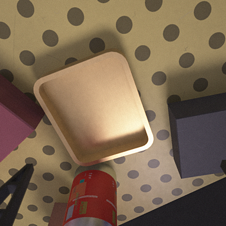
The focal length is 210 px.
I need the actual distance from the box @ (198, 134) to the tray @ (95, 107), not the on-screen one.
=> 10.3 cm
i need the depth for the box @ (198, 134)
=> 19.3 cm
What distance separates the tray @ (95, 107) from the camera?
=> 21.4 cm
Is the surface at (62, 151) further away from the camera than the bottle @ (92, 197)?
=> yes
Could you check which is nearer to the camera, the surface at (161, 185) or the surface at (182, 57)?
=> the surface at (182, 57)
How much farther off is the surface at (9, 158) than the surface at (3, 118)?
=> 6.8 cm
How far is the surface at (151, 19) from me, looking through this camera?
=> 17.8 cm
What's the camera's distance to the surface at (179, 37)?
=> 18.5 cm
